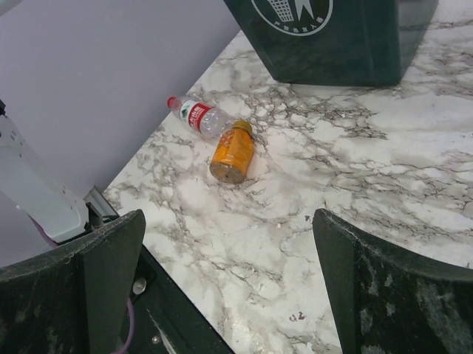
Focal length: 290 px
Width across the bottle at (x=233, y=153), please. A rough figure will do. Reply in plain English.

The width across the bottle at (x=233, y=153) works out to 6cm.

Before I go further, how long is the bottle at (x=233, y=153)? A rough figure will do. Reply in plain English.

From one end to the other, the bottle at (x=233, y=153) is roughly 12cm.

